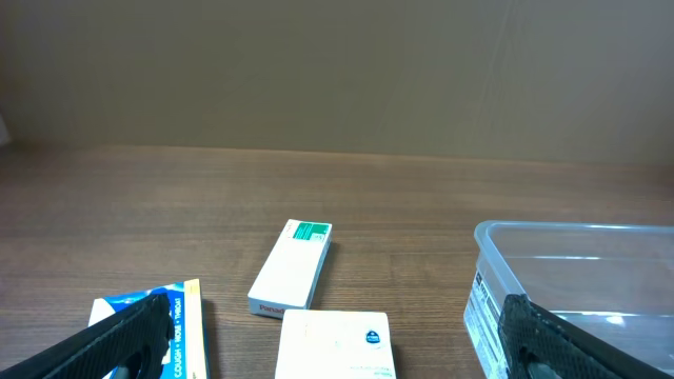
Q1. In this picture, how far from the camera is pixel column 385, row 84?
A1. roughly 56.4cm

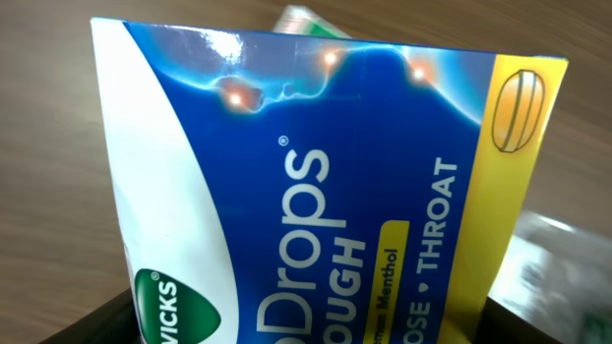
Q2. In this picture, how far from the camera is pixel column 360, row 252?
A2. roughly 6.0cm

